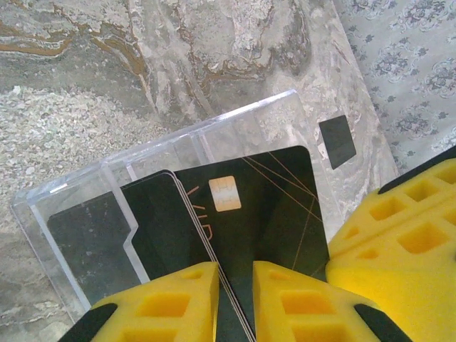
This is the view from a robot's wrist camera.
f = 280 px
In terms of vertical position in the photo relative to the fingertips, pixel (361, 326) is further down.
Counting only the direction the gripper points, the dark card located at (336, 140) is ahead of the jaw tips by 244 millimeters.
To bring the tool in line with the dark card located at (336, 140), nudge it right.
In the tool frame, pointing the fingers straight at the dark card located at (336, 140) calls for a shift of 120 millimeters right and 37 millimeters down.
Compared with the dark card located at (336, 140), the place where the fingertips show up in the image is lower.
